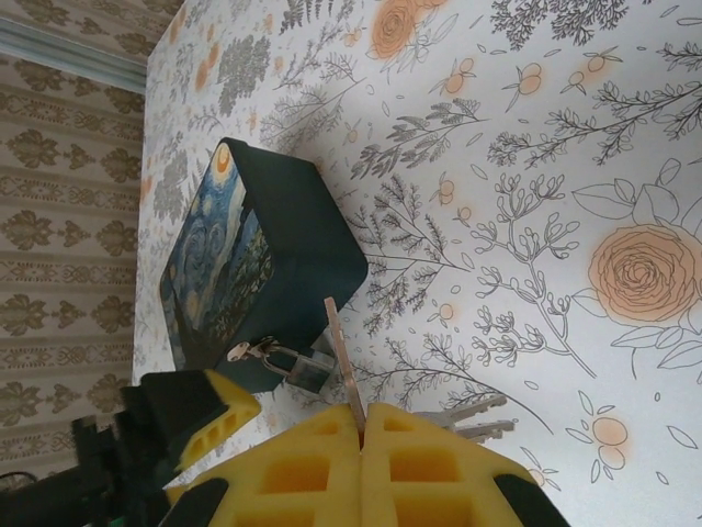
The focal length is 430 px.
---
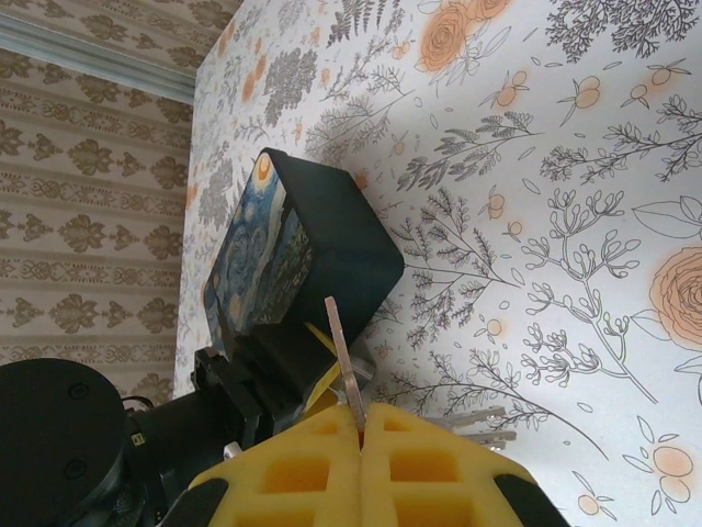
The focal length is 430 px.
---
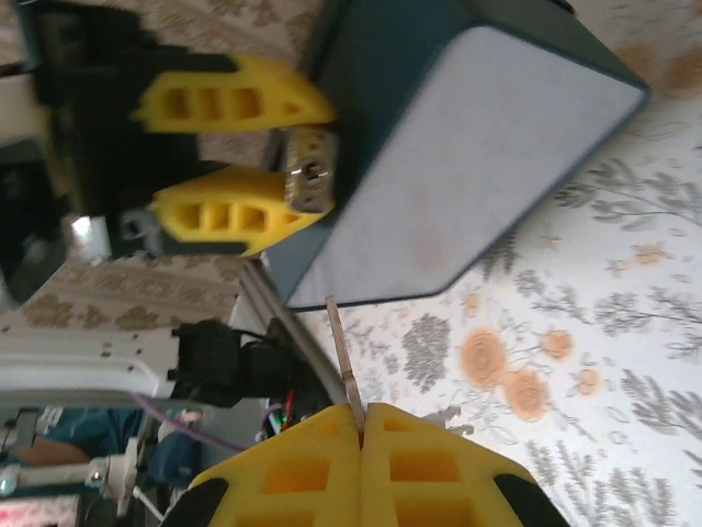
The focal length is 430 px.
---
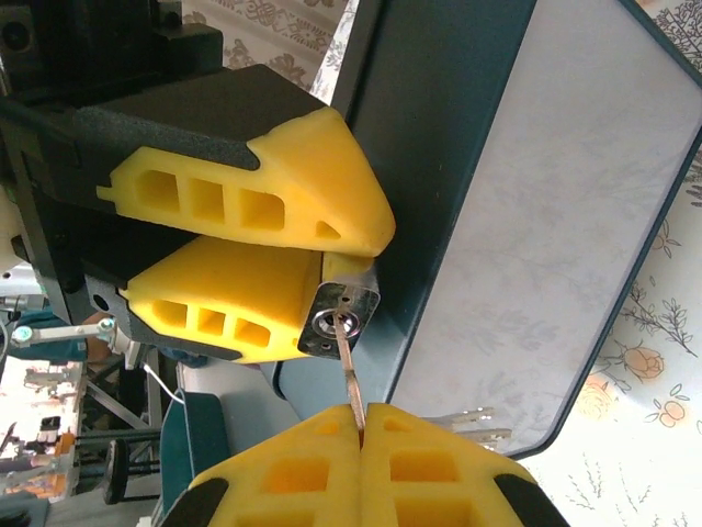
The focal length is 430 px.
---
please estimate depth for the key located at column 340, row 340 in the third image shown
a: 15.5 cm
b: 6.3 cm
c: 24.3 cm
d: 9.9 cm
d
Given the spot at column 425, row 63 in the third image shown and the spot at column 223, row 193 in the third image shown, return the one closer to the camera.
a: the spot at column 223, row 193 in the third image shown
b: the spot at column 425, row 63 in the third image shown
b
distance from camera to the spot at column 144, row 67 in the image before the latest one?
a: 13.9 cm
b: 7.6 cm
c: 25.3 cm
a
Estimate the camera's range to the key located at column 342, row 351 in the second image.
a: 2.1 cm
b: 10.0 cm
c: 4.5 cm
b
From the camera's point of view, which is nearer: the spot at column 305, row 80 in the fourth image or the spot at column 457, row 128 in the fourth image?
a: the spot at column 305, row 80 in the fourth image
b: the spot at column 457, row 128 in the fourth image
b
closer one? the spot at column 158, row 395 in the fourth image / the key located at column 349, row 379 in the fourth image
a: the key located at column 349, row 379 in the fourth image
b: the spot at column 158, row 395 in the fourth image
a
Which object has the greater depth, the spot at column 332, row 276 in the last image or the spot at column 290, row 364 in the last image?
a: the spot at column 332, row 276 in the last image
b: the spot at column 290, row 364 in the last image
b
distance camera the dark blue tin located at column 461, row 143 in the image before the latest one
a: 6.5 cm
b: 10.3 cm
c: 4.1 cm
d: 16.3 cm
d
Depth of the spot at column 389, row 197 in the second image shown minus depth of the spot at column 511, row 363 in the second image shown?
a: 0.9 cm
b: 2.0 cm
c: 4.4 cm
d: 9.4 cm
d
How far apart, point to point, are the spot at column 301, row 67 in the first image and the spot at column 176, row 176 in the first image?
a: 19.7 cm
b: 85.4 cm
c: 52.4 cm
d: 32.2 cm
d
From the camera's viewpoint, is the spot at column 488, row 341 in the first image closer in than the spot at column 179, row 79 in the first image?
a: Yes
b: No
a
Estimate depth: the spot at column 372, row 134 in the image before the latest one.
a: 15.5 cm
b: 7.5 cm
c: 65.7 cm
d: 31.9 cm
a
